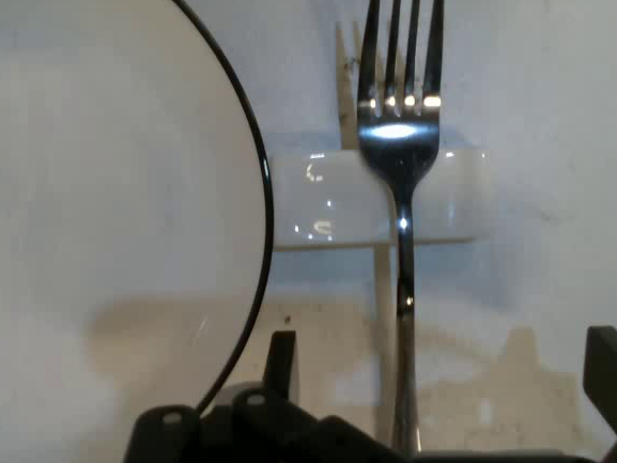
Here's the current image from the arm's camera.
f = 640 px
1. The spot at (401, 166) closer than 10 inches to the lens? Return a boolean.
true
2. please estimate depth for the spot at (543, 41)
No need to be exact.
9 inches
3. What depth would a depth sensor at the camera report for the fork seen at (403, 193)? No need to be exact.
8 inches
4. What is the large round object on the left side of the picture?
It is a white plate, only partly in view.
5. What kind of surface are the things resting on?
They are resting on a pale, whitish surface with some small marks on it.
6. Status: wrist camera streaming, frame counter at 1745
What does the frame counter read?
The frame counter reads 1745.
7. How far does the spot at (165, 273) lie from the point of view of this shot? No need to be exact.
9 inches
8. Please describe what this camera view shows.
A shiny metal fork lies across a glossy white rest, with its tines pointing toward the top of the picture. To its left is part of a round white plate with a dark rim. Black gripper parts show along the bottom and right edges, and shadows fall across the pale surface.
